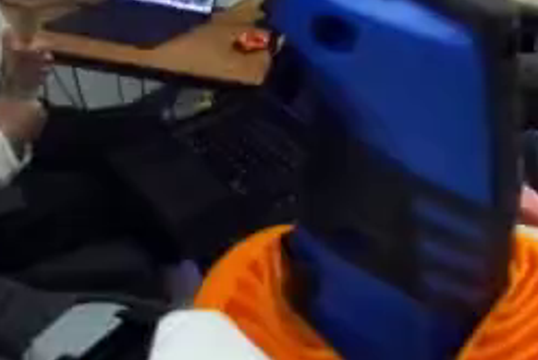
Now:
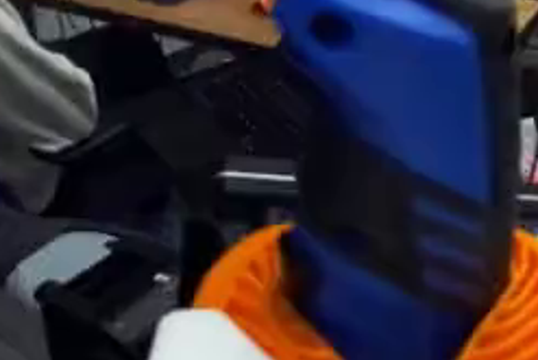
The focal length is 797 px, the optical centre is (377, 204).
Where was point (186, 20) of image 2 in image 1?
[169, 63]
